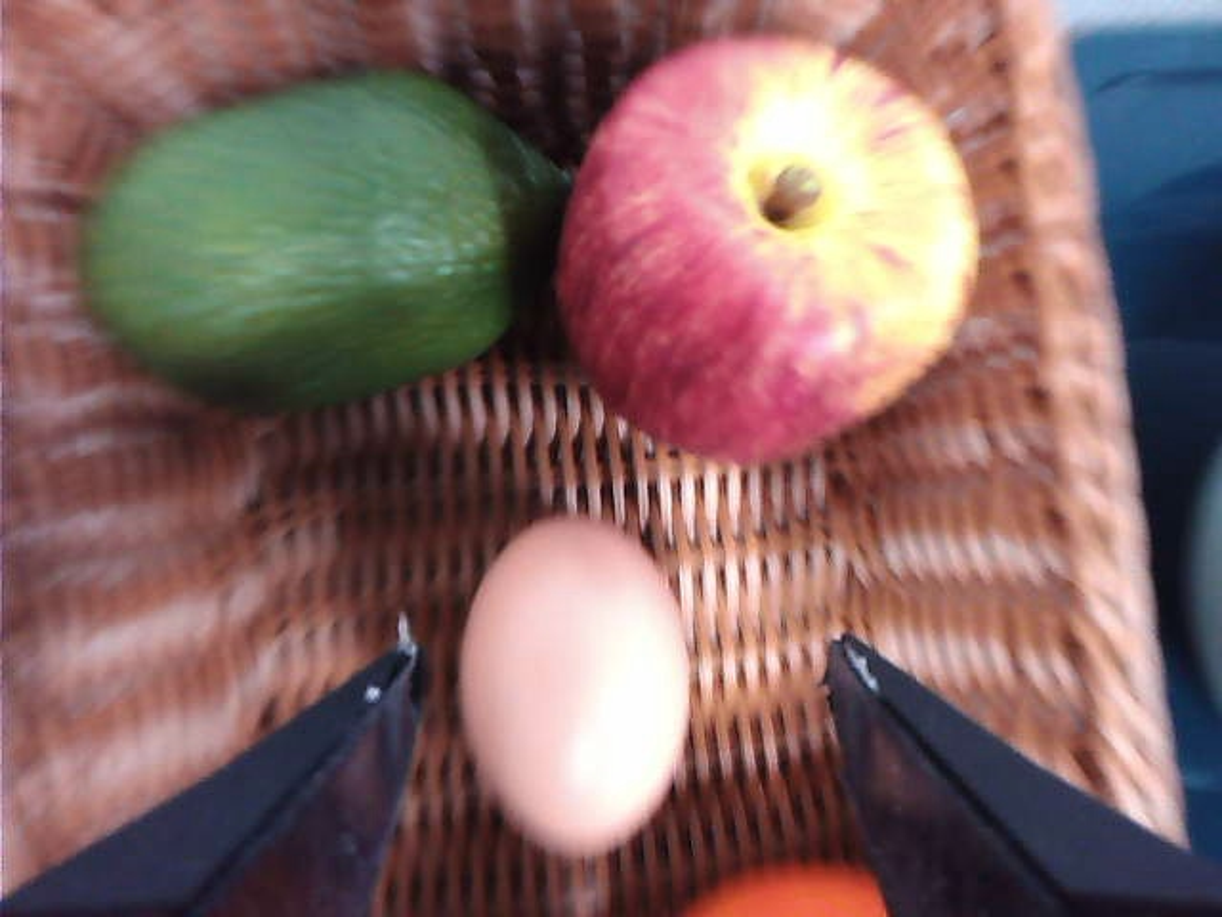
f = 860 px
(1) Seen from the camera, does reaching the egg at 575,650 from its left put the hand between the green avocado and the egg at 575,650?
Solution: yes
(2) Suppose a hand passes sideways just in front of the lens, blocking the green avocado earlier than the red apple. From which side, left or right, did it enter?
Solution: left
(3) Imagine showing someone this image flipped left-to-right; which object would they see farther left, the egg at 575,650 or the red apple?
Solution: the red apple
(4) Viewed in portrait after a clockwise quarter-turn, does the basket at 210,564 lie toward the bottom or top?
Solution: top
(5) If this photo were flipped horizontally, which side would the basket at 210,564 be on, left or right?
Solution: right
